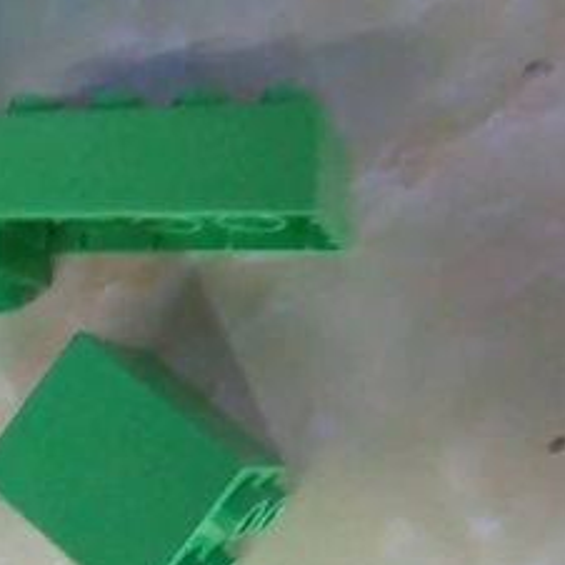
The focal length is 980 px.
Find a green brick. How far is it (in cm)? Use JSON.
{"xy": [201, 173], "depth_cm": 16.4}
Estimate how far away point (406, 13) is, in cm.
19.1
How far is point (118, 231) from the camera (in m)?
0.19
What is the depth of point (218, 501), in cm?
16.2
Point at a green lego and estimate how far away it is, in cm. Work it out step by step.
Location: (118, 461)
Edge pixels: (30, 397), (228, 553)
Apparent size = sqrt((228 - 30)^2 + (553 - 397)^2) = 252 px
Real size: about 4.6 cm
Depth = focal length * real size / apparent size = 980 * 4.6 / 252 = 17.9 cm
